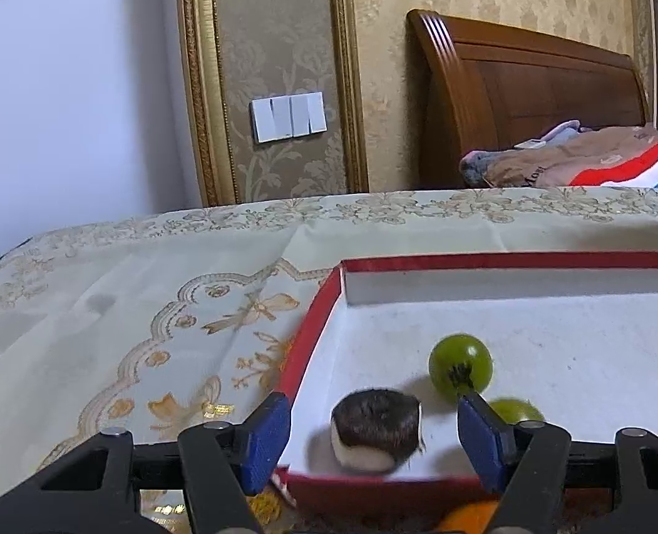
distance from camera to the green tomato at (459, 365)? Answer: Along the camera's viewing axis, the green tomato at (459, 365) is 21.8 cm out.
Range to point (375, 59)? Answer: The scene depth at point (375, 59) is 110.7 cm.
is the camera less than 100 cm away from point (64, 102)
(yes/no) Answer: yes
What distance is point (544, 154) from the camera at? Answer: In camera coordinates, point (544, 154) has a depth of 115.5 cm.
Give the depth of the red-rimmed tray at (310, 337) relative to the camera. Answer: The distance from the camera to the red-rimmed tray at (310, 337) is 26.1 cm.
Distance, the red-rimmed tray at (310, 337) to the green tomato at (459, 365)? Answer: The distance separating the red-rimmed tray at (310, 337) and the green tomato at (459, 365) is roughly 8.5 cm.
